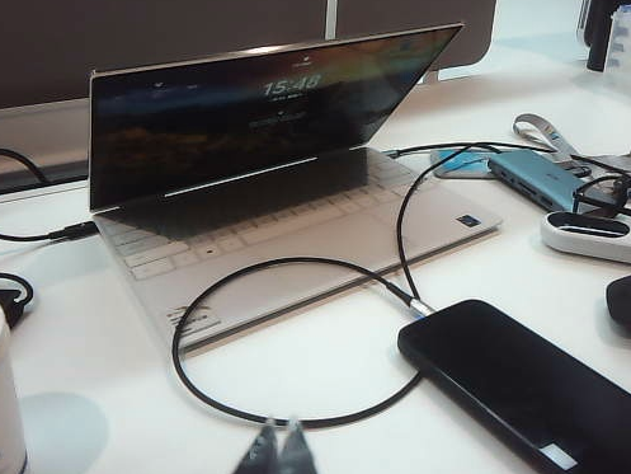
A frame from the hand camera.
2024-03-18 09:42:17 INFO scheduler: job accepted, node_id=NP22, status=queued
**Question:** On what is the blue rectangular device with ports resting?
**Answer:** On the white desk

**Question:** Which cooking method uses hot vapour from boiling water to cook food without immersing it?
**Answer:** Steaming

**Question:** Who's closer to the camera, the surface at (591, 242) or the surface at (316, 425)?
**Answer:** the surface at (316, 425)

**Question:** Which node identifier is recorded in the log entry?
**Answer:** NP22

**Question:** Which one is less deep in the scene, the surface at (405, 165) or the surface at (564, 76)?
**Answer:** the surface at (405, 165)

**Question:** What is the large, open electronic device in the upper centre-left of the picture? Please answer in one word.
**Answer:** Laptop

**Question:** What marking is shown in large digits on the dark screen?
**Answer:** The screen shows the time 15:48.

**Question:** What's the depth to the charger plug near (415, 309)? Measure in centimetres. A rough figure will do.
**Answer:** 39 cm

